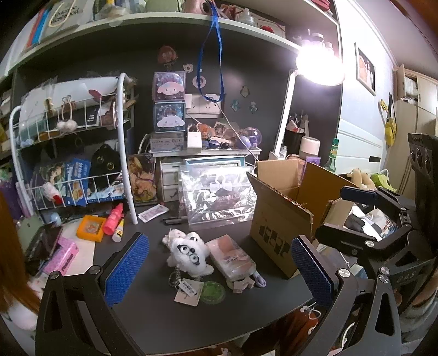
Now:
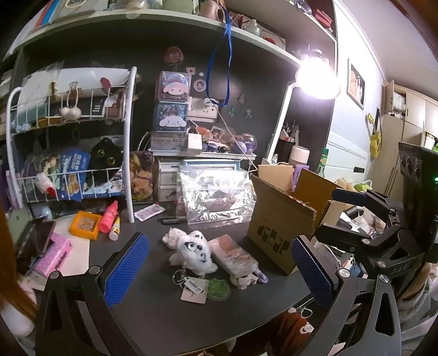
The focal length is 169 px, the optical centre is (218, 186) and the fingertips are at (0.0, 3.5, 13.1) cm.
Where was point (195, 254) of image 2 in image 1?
[187, 257]
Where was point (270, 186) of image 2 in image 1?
[267, 186]
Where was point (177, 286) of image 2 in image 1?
[172, 288]
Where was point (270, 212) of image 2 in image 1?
[269, 213]
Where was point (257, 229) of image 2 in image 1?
[259, 229]
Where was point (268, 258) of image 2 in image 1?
[270, 259]
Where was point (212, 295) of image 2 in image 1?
[206, 298]
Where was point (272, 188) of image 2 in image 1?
[268, 188]
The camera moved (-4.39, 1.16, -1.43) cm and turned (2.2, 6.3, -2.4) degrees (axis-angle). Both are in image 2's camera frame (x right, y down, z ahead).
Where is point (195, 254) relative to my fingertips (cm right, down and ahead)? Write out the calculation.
In image 1: (187, 257)
Lens distortion: small
Corrected for the turn = (187, 257) rotated by (-2.2, -6.3, 2.4) degrees = (163, 265)
Shift in x = 163 - 195 = -32 px
Pixels from centre = 163 - 218 = -55 px
Depth = (focal length * move right - pixels from centre * move ahead) / shift = (169 * (-4.39) - (-55) * (-1.43)) / (-32) = (-741.91 - 78.65) / (-32) = -820.56 / (-32) = 25.6 cm
Right of the camera ≈ -3.7 cm
Down from the camera ≈ 10.9 cm
From the fingertips = (right, down, depth) - fingertips = (-3.7, 10.9, 25.6) - (0.0, 3.5, 13.1) = (-3.7, 7.4, 12.5) cm
If I closed now, would that point be between the fingertips? no
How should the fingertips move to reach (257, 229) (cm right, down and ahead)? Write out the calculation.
In image 1: (259, 229)
Lens distortion: small
Corrected for the turn = (259, 229) rotated by (-2.2, -6.3, 2.4) degrees = (238, 236)
Shift in x = 238 - 257 = -19 px
Pixels from centre = 238 - 218 = 20 px
Depth = (focal length * move right - pixels from centre * move ahead) / shift = (169 * (-4.39) - 20 * (-1.43)) / (-19) = (-741.91 - (-28.6)) / (-19) = -713.31 / (-19) = 37.5 cm
Right of the camera ≈ 9.1 cm
Down from the camera ≈ 10.0 cm
From the fingertips = (right, down, depth) - fingertips = (9.1, 10.0, 37.5) - (0.0, 3.5, 13.1) = (9.1, 6.5, 24.4) cm
If I closed now, would that point be between the fingertips? no
